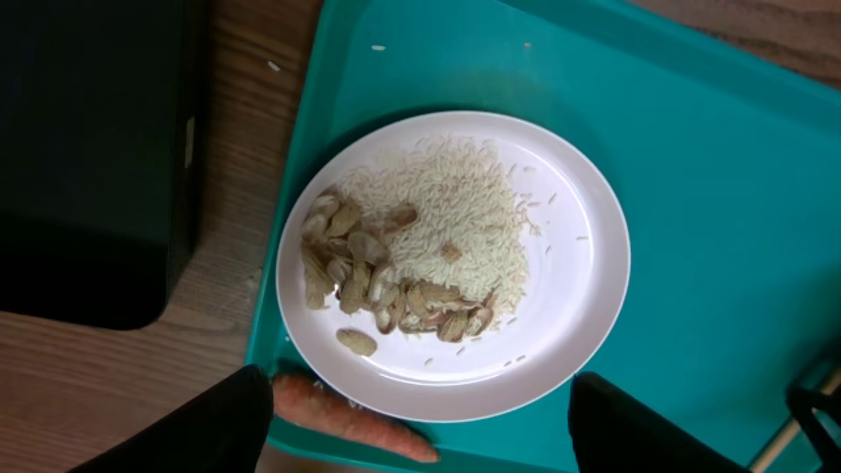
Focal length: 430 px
Operator: How much further along its pointing direction must the tool tip go to reach the level of the teal tray at 704,129?
[A] 604 mm
[B] 152 mm
[C] 76 mm
[D] 303 mm
Robot: [B]
Operator: Looking down the gripper's axis, how far ahead of the tips is the carrot at 310,406?
[A] 56 mm
[B] 115 mm
Robot: [B]
Operator: How far sideways must you move the gripper to be aligned with the carrot at 310,406?
[A] left 67 mm
[B] right 67 mm
Robot: [A]
Operator: How far in front of the end effector tip, along its axis, is the plate at 475,382?
[A] 133 mm
[B] 250 mm
Robot: [A]
Operator: Is it a move to the right to line the TCP up with the teal tray at 704,129?
[A] Yes
[B] No
Robot: [A]
Operator: Camera view: the plate at 475,382 left or right of the gripper?
[A] right
[B] left
Robot: [A]
Operator: In the gripper's camera frame: up or down to point at the carrot at 310,406?
[A] down
[B] up
Robot: [A]
